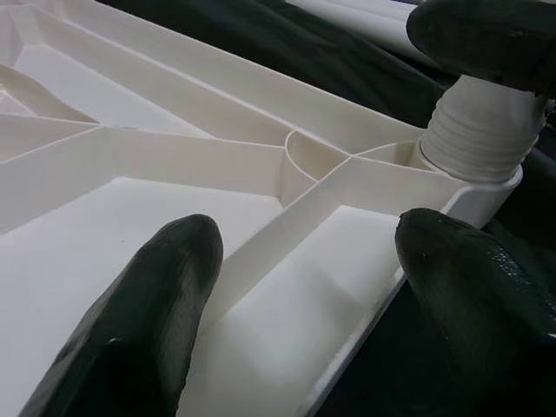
Please verify whether the lens is less than 22 centimetres from the surface at 297,294. (Y/N)
=> Y
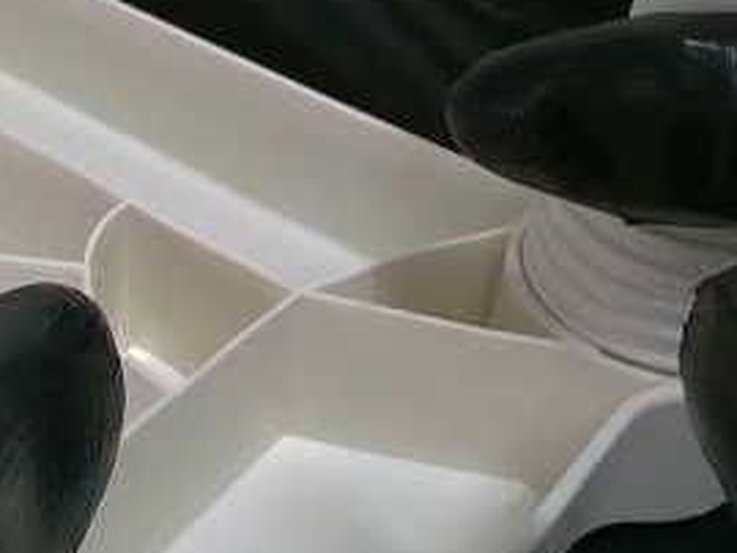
Please verify whether the lens is less than 20 centimetres from the surface at 97,359. (Y/N)
=> Y
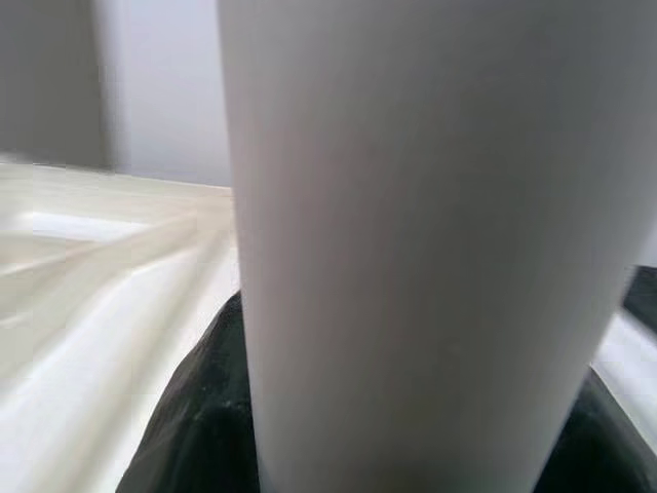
Please verify whether the lens is less than 10 centimetres from the surface at 613,147. (Y/N)
=> Y
